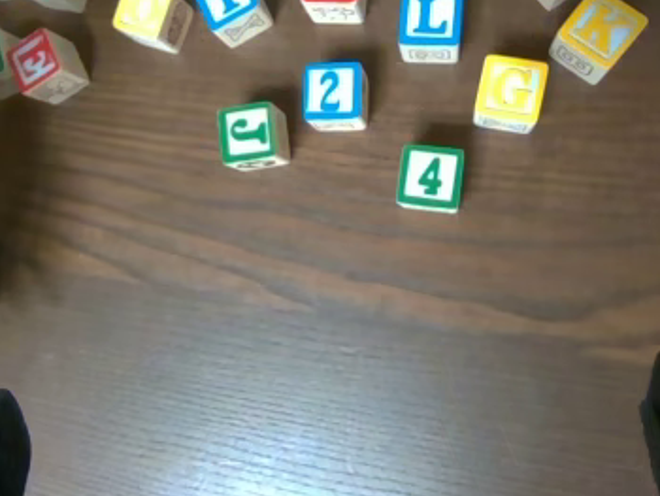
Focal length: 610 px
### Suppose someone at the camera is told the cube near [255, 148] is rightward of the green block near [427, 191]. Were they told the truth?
No.

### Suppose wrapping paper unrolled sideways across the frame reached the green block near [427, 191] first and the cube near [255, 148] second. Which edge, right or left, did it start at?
Right.

